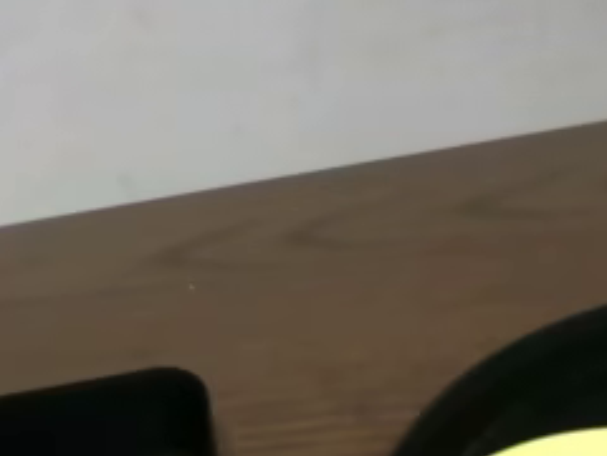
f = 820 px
Find the real distance, not the image one, between the surface at [208, 115] and the surface at [223, 366]. Give it in mm. -> 237 mm
Find the real distance, not the image one, between the surface at [504, 206] and the surface at [577, 216]. Give it in mm. -> 43 mm
Find the real distance, not the image one, between the surface at [8, 153] and the surface at [403, 355]. Give it in mm. -> 335 mm
The surface at [504, 206] closer than 310 mm to the lens? Return a boolean. -> false
